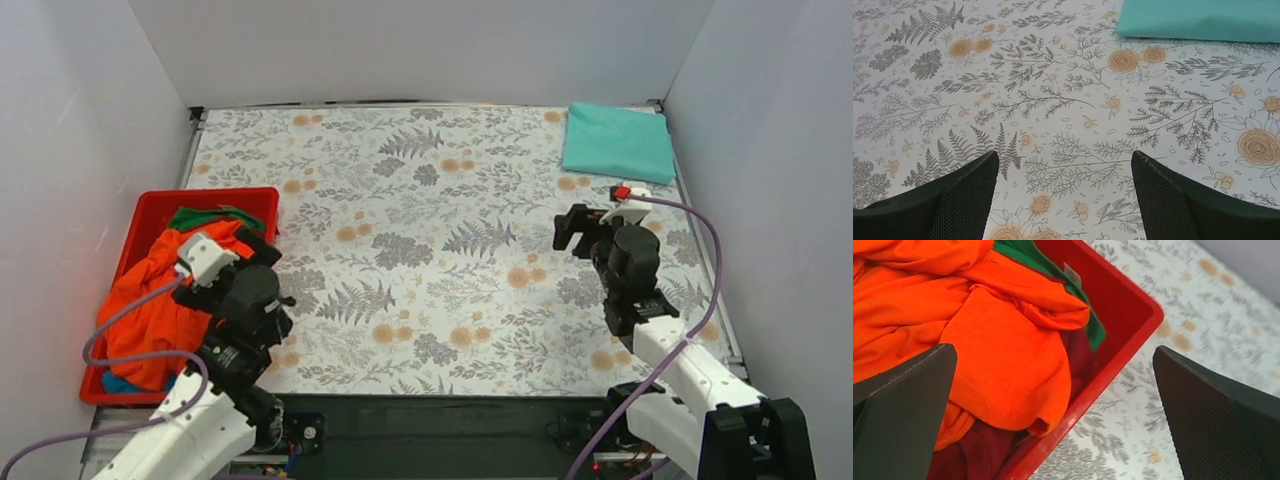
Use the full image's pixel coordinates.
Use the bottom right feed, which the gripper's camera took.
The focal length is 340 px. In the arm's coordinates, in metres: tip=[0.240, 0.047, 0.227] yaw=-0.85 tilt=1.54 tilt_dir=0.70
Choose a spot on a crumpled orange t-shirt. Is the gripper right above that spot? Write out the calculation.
Crumpled orange t-shirt: pixel (916, 301)
Where the gripper would land: (997, 439)
Error right in the picture: about -0.078 m
Error up in the picture: about 0.081 m
Picture right, in the arm's axes = (cos(yaw), sin(yaw)) = (cos(-0.85), sin(-0.85)) = (0.660, -0.751)
Picture up, in the arm's axes = (-sin(yaw), cos(yaw)) = (0.751, 0.660)
Move = error right * picture right + error up * picture up = -0.078 * (0.660, -0.751) + 0.081 * (0.751, 0.660) = (0.009, 0.112) m
Goal = tip + move = (0.240, 0.047) + (0.009, 0.112) = (0.249, 0.159) m
Distance to move = sqrt(0.009^2 + 0.112^2) = 0.112 m
Lined up (within 0.02 m)? 0.112 >= 0.02, so no
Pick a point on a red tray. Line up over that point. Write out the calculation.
Red tray: pixel (1131, 297)
Where the gripper would land: (997, 439)
Error right in the picture: about 0.138 m
Error up in the picture: about 0.178 m
Picture right, in the arm's axes = (cos(yaw), sin(yaw)) = (cos(-0.85), sin(-0.85)) = (0.660, -0.751)
Picture up, in the arm's axes = (-sin(yaw), cos(yaw)) = (0.751, 0.660)
Move = error right * picture right + error up * picture up = 0.138 * (0.660, -0.751) + 0.178 * (0.751, 0.660) = (0.225, 0.014) m
Goal = tip + move = (0.240, 0.047) + (0.225, 0.014) = (0.465, 0.061) m
Distance to move = sqrt(0.225^2 + 0.014^2) = 0.225 m
Lined up to begin with (within 0.02 m)? 0.225 >= 0.02, so no
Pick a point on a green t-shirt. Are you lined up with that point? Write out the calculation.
Green t-shirt: pixel (1024, 249)
Where the gripper would land: (997, 439)
Error right in the picture: about 0.014 m
Error up in the picture: about 0.252 m
Picture right, in the arm's axes = (cos(yaw), sin(yaw)) = (cos(-0.85), sin(-0.85)) = (0.660, -0.751)
Picture up, in the arm's axes = (-sin(yaw), cos(yaw)) = (0.751, 0.660)
Move = error right * picture right + error up * picture up = 0.014 * (0.660, -0.751) + 0.252 * (0.751, 0.660) = (0.198, 0.156) m
Goal = tip + move = (0.240, 0.047) + (0.198, 0.156) = (0.438, 0.203) m
Distance to move = sqrt(0.198^2 + 0.156^2) = 0.252 m
Lined up (within 0.02 m)? 0.252 >= 0.02, so no
